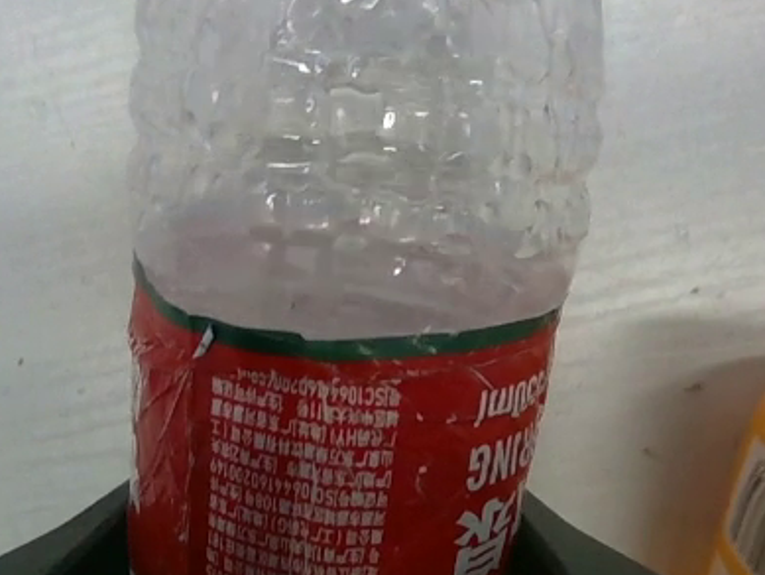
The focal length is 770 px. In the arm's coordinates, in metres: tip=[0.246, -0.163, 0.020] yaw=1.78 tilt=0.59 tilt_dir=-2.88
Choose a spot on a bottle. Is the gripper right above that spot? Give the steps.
Bottle: at (297, 367)
Spot straight below the gripper: (314, 520)
Error right in the image ≈ 0.003 m
Error up in the image ≈ 0.042 m
Image right, in the arm's axes = (cos(yaw), sin(yaw)) = (cos(1.78), sin(1.78)) = (-0.208, 0.978)
Image up, in the arm's axes = (-sin(yaw), cos(yaw)) = (-0.978, -0.208)
Move = error right * image right + error up * image up = 0.003 * (-0.208, 0.978) + 0.042 * (-0.978, -0.208) = (-0.042, -0.006) m
New position = tip + move = (0.246, -0.163) + (-0.042, -0.006) = (0.204, -0.169) m
Length of the move = sqrt((-0.042)^2 + (-0.006)^2) = 0.042 m
Lined up (within 0.02 m)? 0.042 >= 0.02, so no
